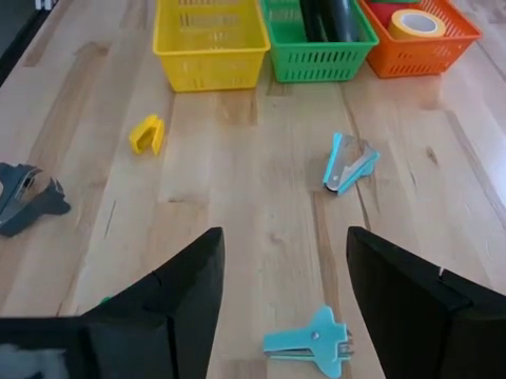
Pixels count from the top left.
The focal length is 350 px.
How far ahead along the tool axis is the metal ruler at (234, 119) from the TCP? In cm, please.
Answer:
Not visible
